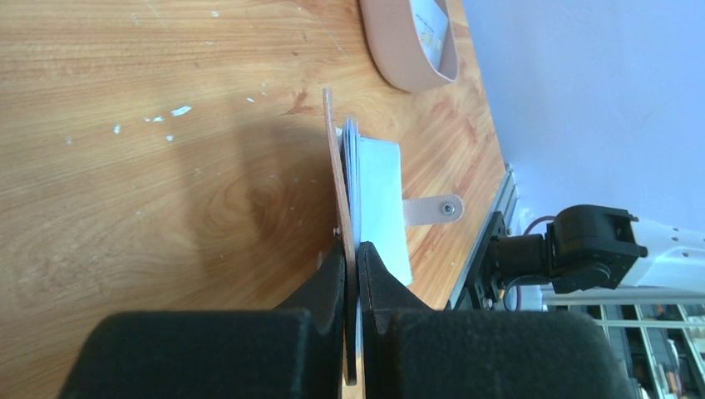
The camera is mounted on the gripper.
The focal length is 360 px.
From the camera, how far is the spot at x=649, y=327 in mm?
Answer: about 3519 mm
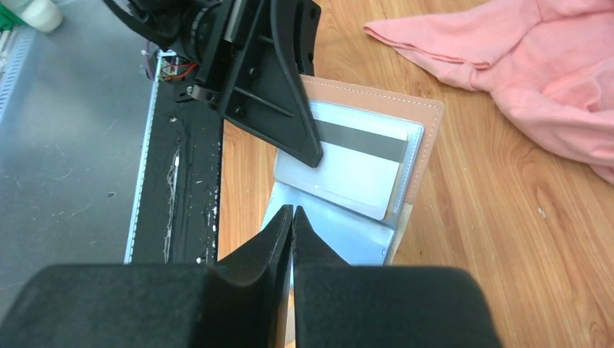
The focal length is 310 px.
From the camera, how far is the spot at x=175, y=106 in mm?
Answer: about 484 mm
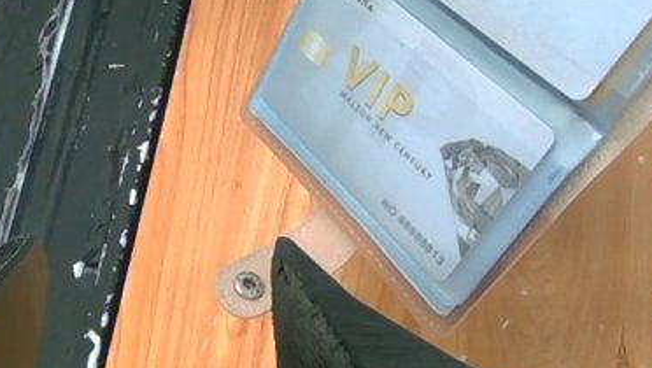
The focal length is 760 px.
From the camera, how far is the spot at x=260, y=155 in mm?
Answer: about 343 mm
